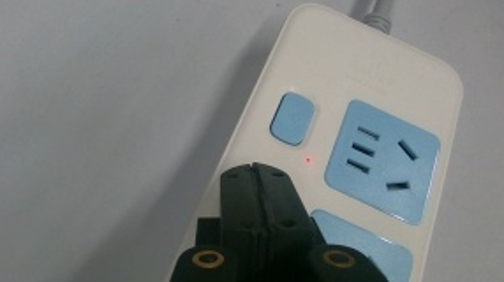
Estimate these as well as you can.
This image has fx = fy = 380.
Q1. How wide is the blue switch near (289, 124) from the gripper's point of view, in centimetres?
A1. Approximately 1.2 cm.

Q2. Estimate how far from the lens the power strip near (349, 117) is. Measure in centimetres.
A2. Approximately 12.9 cm.

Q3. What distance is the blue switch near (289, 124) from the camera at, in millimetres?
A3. Approximately 126 mm.

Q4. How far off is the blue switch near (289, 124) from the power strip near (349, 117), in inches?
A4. Approximately 0.8 in.

